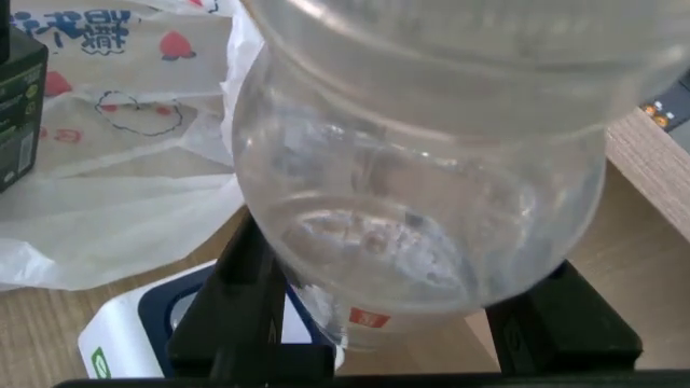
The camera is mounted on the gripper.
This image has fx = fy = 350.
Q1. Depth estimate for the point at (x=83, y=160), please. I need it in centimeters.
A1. 26.6 cm

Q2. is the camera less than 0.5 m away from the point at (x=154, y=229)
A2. yes

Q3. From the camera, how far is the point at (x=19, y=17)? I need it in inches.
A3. 9.9 in

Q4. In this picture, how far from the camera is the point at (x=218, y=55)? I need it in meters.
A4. 0.342 m

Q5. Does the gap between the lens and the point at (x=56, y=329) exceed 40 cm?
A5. no

